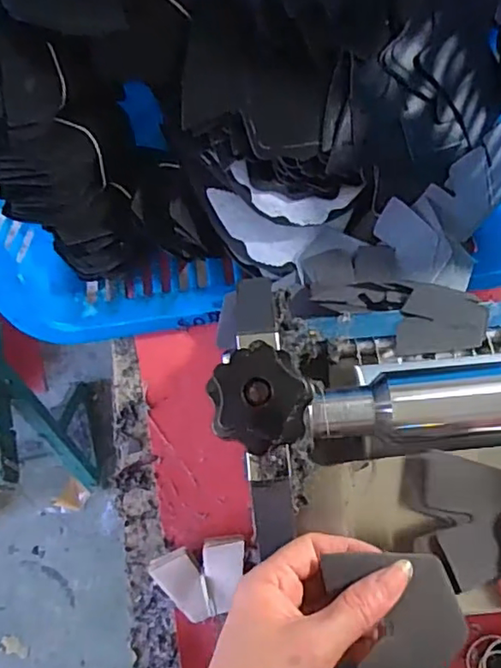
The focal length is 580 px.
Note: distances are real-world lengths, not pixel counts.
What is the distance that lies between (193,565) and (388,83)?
42.9cm

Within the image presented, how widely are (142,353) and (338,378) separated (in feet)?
0.738

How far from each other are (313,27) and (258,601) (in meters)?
0.395

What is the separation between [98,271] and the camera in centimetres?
55.2

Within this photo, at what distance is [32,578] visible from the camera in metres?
1.219

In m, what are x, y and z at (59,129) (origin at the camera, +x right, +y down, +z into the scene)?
(-0.151, -0.160, 0.494)

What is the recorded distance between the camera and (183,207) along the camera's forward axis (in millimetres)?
522

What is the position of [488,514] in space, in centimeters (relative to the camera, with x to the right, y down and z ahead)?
(13.6, 10.3, 31.5)

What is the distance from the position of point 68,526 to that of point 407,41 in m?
1.127

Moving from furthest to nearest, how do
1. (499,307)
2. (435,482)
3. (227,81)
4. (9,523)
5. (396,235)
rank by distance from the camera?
1. (9,523)
2. (396,235)
3. (227,81)
4. (499,307)
5. (435,482)

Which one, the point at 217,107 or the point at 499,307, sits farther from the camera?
the point at 217,107

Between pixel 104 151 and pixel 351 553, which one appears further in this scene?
pixel 104 151

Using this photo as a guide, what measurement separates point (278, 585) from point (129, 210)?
369 mm

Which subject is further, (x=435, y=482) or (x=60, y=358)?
(x=60, y=358)

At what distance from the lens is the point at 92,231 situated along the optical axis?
1.753 feet

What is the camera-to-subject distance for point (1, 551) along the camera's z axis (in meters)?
1.233

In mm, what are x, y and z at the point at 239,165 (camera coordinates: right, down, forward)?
(-8, -138, 502)

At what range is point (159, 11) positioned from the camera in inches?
18.50

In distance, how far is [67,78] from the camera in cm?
50.0

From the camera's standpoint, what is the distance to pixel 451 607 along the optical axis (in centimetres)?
26.4

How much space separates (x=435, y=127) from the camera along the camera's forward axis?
51.1 centimetres

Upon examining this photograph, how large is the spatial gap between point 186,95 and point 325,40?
11.1 cm

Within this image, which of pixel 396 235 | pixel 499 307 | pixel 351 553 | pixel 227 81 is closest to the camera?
pixel 351 553
